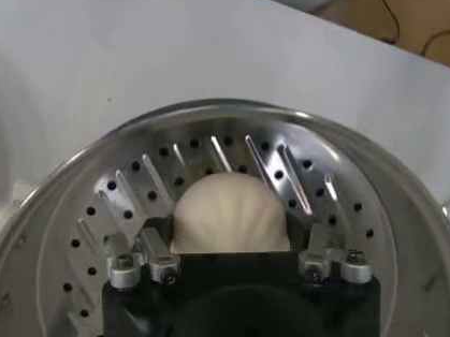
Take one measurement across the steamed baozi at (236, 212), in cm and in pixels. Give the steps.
Actual size ≈ 7.4 cm
Opposite edges: (174, 212), (285, 212)
Size in pixels = 285 - 174 = 111 px
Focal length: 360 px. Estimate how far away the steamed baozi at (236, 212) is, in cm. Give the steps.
Distance = focal length × actual size / size in pixels = 360 × 7.4 / 111 = 24.0 cm
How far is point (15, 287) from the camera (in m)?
0.231
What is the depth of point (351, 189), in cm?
26.7
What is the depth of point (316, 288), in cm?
14.2
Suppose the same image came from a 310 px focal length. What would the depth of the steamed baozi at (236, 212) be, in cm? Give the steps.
Distance = focal length × actual size / size in pixels = 310 × 7.4 / 111 = 20.7 cm
